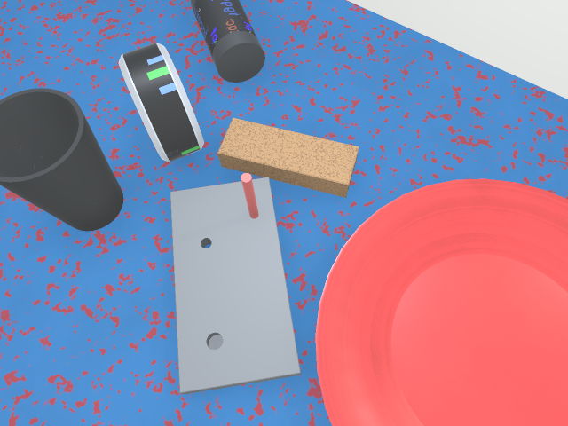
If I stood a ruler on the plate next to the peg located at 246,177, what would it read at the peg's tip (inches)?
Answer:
About 2 inches
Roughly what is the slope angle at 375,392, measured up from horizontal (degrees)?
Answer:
About 21°
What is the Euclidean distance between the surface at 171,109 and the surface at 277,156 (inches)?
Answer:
About 3 inches
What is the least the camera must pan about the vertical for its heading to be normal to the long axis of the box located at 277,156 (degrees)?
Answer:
About 17°
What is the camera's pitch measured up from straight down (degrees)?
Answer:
About 26°
